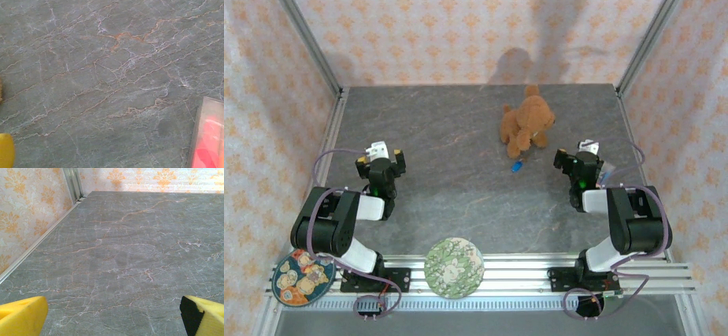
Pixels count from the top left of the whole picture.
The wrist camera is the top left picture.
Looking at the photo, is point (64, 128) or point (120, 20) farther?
point (120, 20)

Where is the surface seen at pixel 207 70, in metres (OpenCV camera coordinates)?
(0.084, -0.012, 0.186)

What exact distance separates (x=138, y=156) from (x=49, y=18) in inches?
7.09

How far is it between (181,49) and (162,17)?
50 mm

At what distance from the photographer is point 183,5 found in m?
0.237

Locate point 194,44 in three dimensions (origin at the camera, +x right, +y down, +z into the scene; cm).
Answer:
(8.1, -3.9, 20.4)

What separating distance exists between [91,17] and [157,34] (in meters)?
0.078

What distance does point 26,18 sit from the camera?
247mm

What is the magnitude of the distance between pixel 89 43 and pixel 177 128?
0.117 meters

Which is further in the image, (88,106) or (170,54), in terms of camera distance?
(170,54)

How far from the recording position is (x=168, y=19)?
0.226 meters

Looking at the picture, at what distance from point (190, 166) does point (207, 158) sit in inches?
0.46

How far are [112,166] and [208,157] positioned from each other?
0.062 meters

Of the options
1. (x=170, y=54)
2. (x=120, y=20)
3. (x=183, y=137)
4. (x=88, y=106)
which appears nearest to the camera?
(x=183, y=137)

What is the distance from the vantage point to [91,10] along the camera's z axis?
0.246 meters

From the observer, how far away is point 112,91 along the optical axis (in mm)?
183

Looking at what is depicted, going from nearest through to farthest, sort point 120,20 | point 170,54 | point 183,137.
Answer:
point 183,137 < point 170,54 < point 120,20

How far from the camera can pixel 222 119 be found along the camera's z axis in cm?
14.4

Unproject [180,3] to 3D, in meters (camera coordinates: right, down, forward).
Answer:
(0.080, -0.094, 0.240)

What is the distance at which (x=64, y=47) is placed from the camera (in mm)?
217

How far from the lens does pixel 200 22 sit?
0.220m

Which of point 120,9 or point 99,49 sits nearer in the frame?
point 99,49

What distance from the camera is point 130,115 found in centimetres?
17.0
